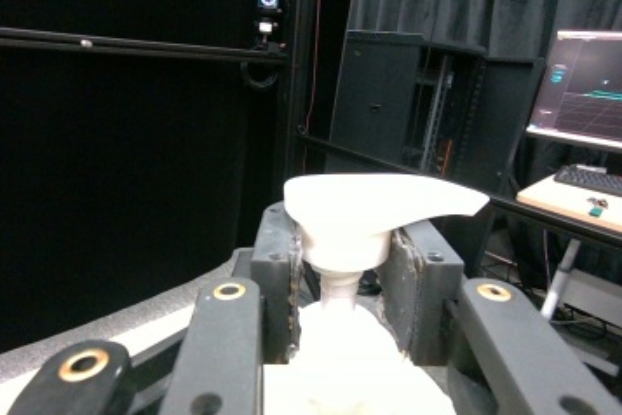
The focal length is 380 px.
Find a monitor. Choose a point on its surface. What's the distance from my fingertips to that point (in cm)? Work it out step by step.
Where the fingertips would meet: at (337, 231), depth ≈ 11.2 cm
Monitor: at (607, 98), depth ≈ 121.6 cm
Ahead = object depth - fingertip depth = 121.6 - 11.2 = 110.4 cm
Right of the fingertips ≈ 96.0 cm
Down from the fingertips ≈ -36.3 cm
Straight-line distance = √(ahead² + right² + down²) = √(110.4² + 96.0² + (-36.3)²) = 150.7 cm
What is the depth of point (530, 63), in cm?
130.2
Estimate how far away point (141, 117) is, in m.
1.197
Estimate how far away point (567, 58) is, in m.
1.263
